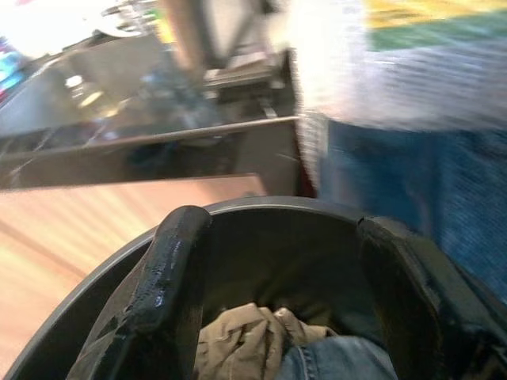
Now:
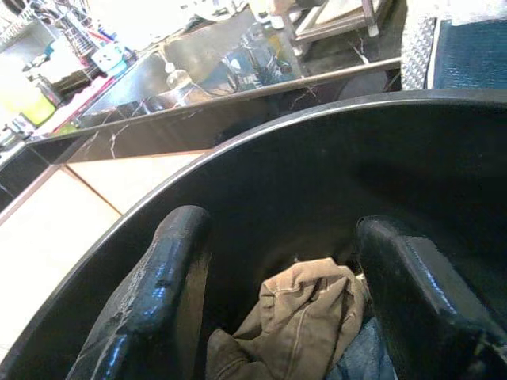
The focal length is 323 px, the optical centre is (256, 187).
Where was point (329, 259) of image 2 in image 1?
[251, 304]
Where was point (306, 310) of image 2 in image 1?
[235, 354]
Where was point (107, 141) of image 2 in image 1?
[9, 177]
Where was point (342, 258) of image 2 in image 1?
[261, 301]
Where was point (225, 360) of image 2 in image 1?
out of view
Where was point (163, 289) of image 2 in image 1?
on the gripper
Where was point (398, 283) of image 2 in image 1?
on the gripper
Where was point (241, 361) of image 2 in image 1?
out of view
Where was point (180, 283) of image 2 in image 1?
on the gripper
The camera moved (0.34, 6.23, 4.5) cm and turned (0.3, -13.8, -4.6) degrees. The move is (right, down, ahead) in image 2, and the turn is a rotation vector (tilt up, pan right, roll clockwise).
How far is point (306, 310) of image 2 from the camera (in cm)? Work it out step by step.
Match in image 1: (235, 354)
Lens distortion: small
Without the rotation = (235, 354) rotated by (-0.3, 13.8, 4.6) degrees = (300, 358)
Shift in y = 358 − 310 = 48 px
Pixels from centre = 358 − 187 = 171 px
Depth = (focal length × move down − pixels from centre × move ahead) / shift = (323 × 6.23 − 171 × 4.5) / 48 = (2012.29 − 769.5) / 48 = 1242.79 / 48 = 25.9 cm
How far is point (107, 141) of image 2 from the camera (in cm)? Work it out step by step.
Match in image 1: (9, 177)
Lens distortion: small
Without the rotation = (9, 177) rotated by (-0.3, 13.8, 4.6) degrees = (116, 166)
Shift in y = 166 − 141 = 25 px
Pixels from centre = 166 − 187 = -21 px
Depth = (focal length × move down − pixels from centre × move ahead) / shift = (323 × 6.23 − (-21) × 4.5) / 25 = (2012.29 − (-94.5)) / 25 = 2106.79 / 25 = 84.3 cm
